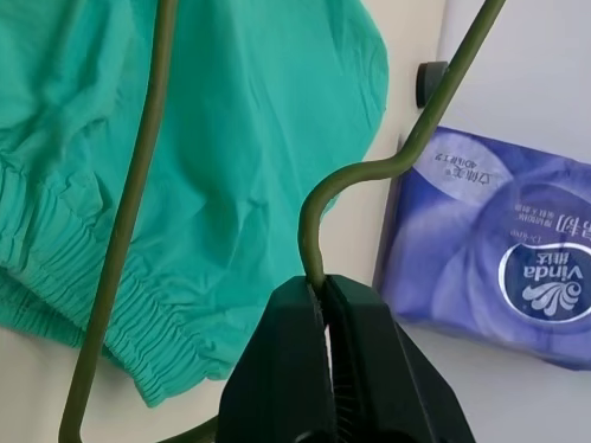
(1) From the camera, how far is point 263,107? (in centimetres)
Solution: 21.5
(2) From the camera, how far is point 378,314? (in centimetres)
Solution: 7.9
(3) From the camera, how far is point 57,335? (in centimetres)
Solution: 13.5
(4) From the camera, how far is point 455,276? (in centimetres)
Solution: 52.2
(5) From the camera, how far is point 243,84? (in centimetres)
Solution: 18.8
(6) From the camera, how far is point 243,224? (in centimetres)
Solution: 20.0
